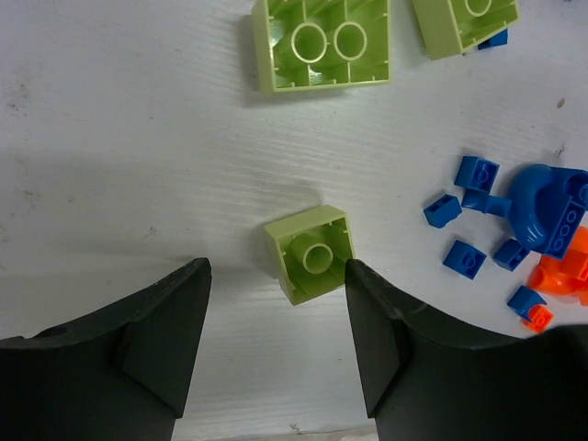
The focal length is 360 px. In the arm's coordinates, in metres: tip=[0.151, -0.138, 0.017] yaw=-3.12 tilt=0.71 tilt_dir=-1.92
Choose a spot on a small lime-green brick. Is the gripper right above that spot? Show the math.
Small lime-green brick: pixel (310, 253)
Going straight down, the gripper lands at: (282, 264)
Gap right in the picture ≈ 0.013 m
Gap up in the picture ≈ 0.004 m
Picture right, in the arm's axes = (cos(yaw), sin(yaw)) = (cos(-3.12), sin(-3.12)) = (-1.000, -0.022)
Picture up, in the arm's axes = (-sin(yaw), cos(yaw)) = (0.022, -1.000)
Move = gap right × picture right + gap up × picture up = 0.013 × (-1.000, -0.022) + 0.004 × (0.022, -1.000) = (-0.013, -0.004) m
Target = tip + move = (0.151, -0.138) + (-0.013, -0.004) = (0.138, -0.142) m
Length of the move = √((-0.013)² + (-0.004)²) = 0.014 m
Lined up (within 0.02 m)? 0.014 < 0.02, so yes
